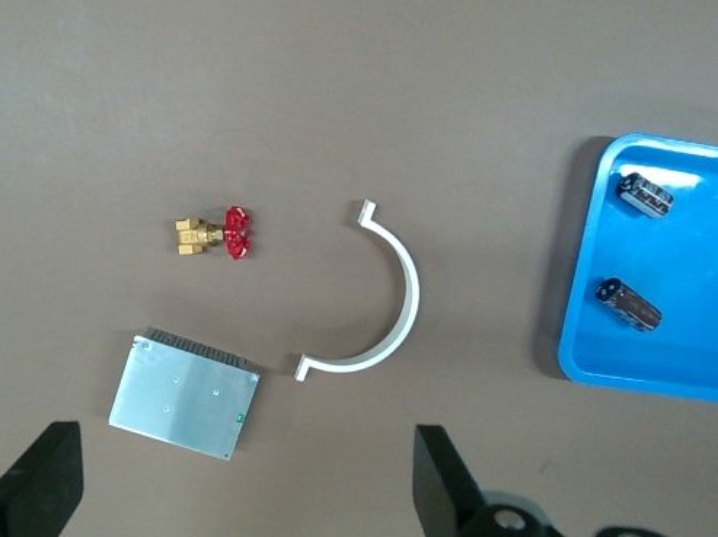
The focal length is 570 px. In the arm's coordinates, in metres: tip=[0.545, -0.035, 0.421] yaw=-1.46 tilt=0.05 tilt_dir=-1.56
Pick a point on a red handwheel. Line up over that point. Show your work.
Red handwheel: pixel (238, 235)
Going straight down, the gripper lands at: (254, 264)
Offset right in the image ≈ -0.014 m
Offset up in the image ≈ 0.035 m
Image right, in the arm's axes = (cos(yaw), sin(yaw)) = (cos(-1.46), sin(-1.46)) = (0.111, -0.994)
Image up, in the arm's axes = (-sin(yaw), cos(yaw)) = (0.994, 0.111)
Move = offset right × image right + offset up × image up = -0.014 × (0.111, -0.994) + 0.035 × (0.994, 0.111) = (0.033, 0.018) m
Goal = tip + move = (0.545, -0.035) + (0.033, 0.018) = (0.578, -0.017) m
Length of the move = √(0.033² + 0.018²) = 0.038 m
Already lined up (within 0.02 m)? 0.038 ≥ 0.02, so no
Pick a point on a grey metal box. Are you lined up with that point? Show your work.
Grey metal box: pixel (185, 392)
Going straight down, the gripper lands at: (254, 264)
Offset right in the image ≈ -0.072 m
Offset up in the image ≈ -0.123 m
Image right, in the arm's axes = (cos(yaw), sin(yaw)) = (cos(-1.46), sin(-1.46)) = (0.111, -0.994)
Image up, in the arm's axes = (-sin(yaw), cos(yaw)) = (0.994, 0.111)
Move = offset right × image right + offset up × image up = -0.072 × (0.111, -0.994) + (-0.123) × (0.994, 0.111) = (-0.130, 0.058) m
Goal = tip + move = (0.545, -0.035) + (-0.130, 0.058) = (0.415, 0.023) m
Length of the move = √((-0.130)² + 0.058²) = 0.142 m
Lined up (within 0.02 m)? 0.142 ≥ 0.02, so no
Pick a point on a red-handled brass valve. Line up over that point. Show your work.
Red-handled brass valve: pixel (198, 235)
Going straight down, the gripper lands at: (254, 264)
Offset right in the image ≈ -0.054 m
Offset up in the image ≈ 0.034 m
Image right, in the arm's axes = (cos(yaw), sin(yaw)) = (cos(-1.46), sin(-1.46)) = (0.111, -0.994)
Image up, in the arm's axes = (-sin(yaw), cos(yaw)) = (0.994, 0.111)
Move = offset right × image right + offset up × image up = -0.054 × (0.111, -0.994) + 0.034 × (0.994, 0.111) = (0.028, 0.057) m
Goal = tip + move = (0.545, -0.035) + (0.028, 0.057) = (0.573, 0.022) m
Length of the move = √(0.028² + 0.057²) = 0.064 m
Already lined up (within 0.02 m)? 0.064 ≥ 0.02, so no
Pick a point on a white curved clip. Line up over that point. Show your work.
White curved clip: pixel (389, 344)
Going straight down, the gripper lands at: (254, 264)
Offset right in the image ≈ 0.137 m
Offset up in the image ≈ -0.085 m
Image right, in the arm's axes = (cos(yaw), sin(yaw)) = (cos(-1.46), sin(-1.46)) = (0.111, -0.994)
Image up, in the arm's axes = (-sin(yaw), cos(yaw)) = (0.994, 0.111)
Move = offset right × image right + offset up × image up = 0.137 × (0.111, -0.994) + (-0.085) × (0.994, 0.111) = (-0.069, -0.146) m
Goal = tip + move = (0.545, -0.035) + (-0.069, -0.146) = (0.476, -0.181) m
Length of the move = √((-0.069)² + (-0.146)²) = 0.161 m
Already lined up (within 0.02 m)? 0.161 ≥ 0.02, so no
